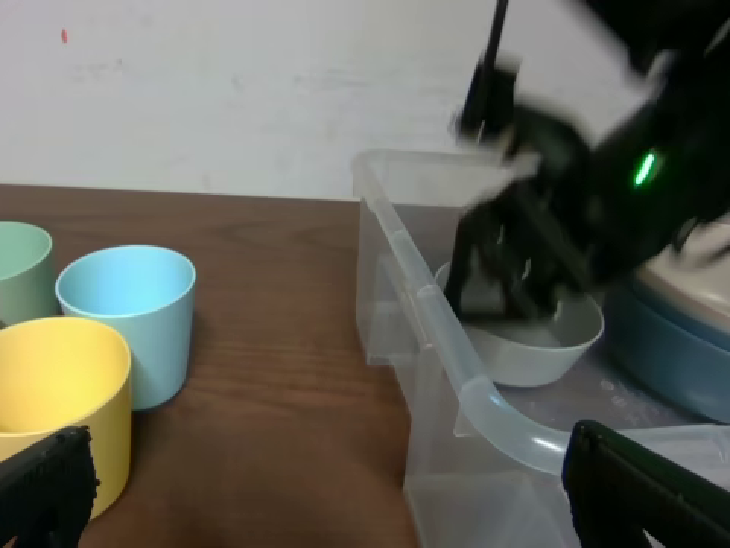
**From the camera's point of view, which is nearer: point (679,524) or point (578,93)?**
Point (679,524).

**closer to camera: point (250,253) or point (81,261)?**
Point (81,261).

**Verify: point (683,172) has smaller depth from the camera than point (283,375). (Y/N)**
Y.

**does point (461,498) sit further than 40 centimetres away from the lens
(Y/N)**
N.

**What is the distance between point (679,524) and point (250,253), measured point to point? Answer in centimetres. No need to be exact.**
45 centimetres.

